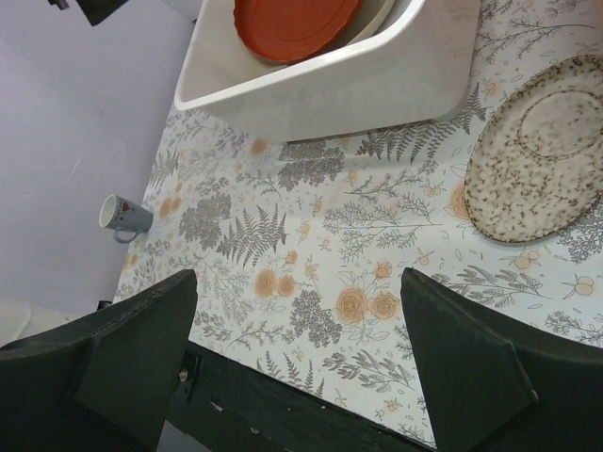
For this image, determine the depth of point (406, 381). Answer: I'd say 35.9 centimeters.
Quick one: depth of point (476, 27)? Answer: Around 38.7 centimeters.
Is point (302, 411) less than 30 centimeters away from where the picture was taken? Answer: No.
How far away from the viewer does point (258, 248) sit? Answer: The depth is 55.0 centimeters.
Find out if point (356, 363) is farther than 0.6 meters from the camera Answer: No.
